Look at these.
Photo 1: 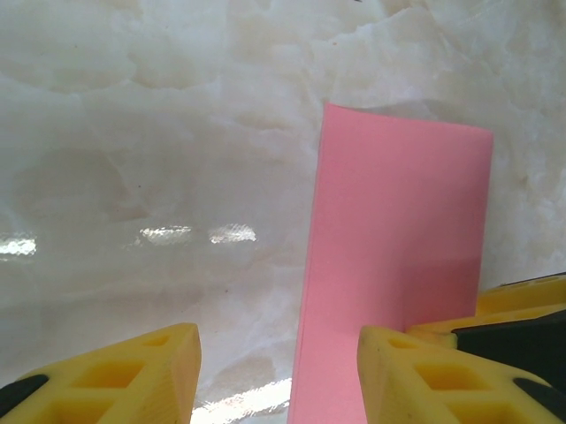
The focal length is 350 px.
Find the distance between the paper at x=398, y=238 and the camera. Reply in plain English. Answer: Somewhere near 16.6 cm.
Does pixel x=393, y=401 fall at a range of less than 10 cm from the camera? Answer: Yes.
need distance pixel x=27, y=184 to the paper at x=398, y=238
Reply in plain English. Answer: It comes to 14.7 cm.
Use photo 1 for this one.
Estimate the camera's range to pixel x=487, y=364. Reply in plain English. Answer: The depth is 6.9 cm.
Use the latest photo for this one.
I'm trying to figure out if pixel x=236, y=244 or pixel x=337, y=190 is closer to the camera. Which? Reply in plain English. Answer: Going with pixel x=236, y=244.
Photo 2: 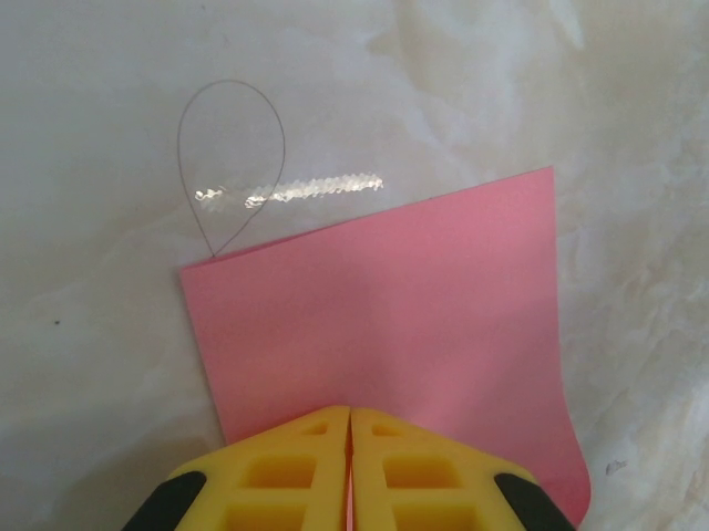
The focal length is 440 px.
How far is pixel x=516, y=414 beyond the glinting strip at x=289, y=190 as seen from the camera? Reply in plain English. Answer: Something like 4.3 cm.
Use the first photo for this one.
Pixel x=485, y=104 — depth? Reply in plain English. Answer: Around 20.3 cm.
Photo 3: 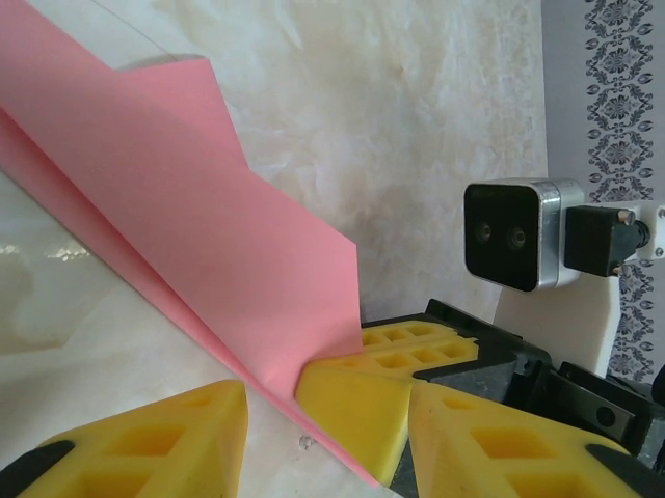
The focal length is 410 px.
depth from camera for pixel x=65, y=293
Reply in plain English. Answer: 9.9 cm from the camera.
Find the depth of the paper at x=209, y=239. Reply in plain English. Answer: 11.7 cm.
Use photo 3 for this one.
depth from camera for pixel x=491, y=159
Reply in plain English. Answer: The camera is 35.0 cm from pixel x=491, y=159.
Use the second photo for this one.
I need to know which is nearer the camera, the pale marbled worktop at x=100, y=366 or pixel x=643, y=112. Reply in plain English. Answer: The pale marbled worktop at x=100, y=366 is closer.
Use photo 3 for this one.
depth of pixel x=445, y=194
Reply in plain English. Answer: I'd estimate 27.3 cm.
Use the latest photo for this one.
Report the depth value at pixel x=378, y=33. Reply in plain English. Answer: I'd estimate 20.9 cm.
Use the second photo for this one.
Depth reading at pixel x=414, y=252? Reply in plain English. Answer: Roughly 9.4 cm from the viewpoint.
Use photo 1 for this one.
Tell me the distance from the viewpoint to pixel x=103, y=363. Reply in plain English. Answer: Somewhere near 7.1 cm.
